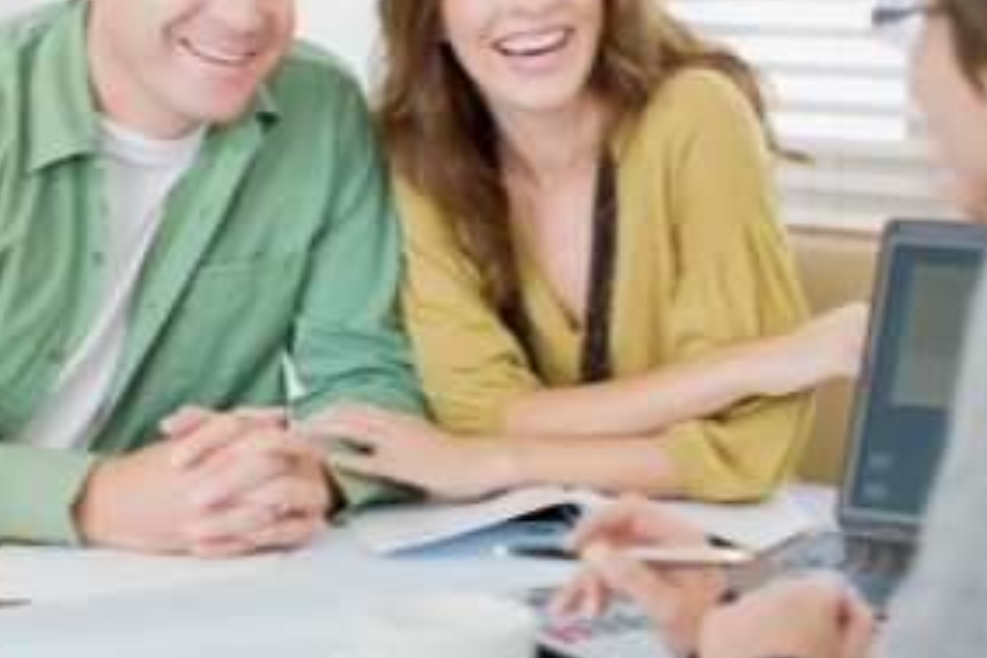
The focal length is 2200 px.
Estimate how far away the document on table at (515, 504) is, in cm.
164.4
